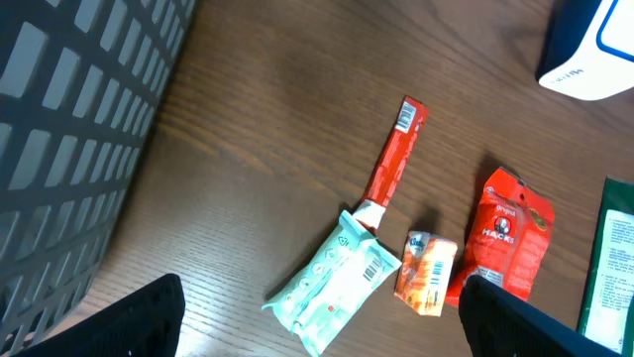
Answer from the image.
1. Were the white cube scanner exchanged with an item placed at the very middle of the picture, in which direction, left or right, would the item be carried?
right
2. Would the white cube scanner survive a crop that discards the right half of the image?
no
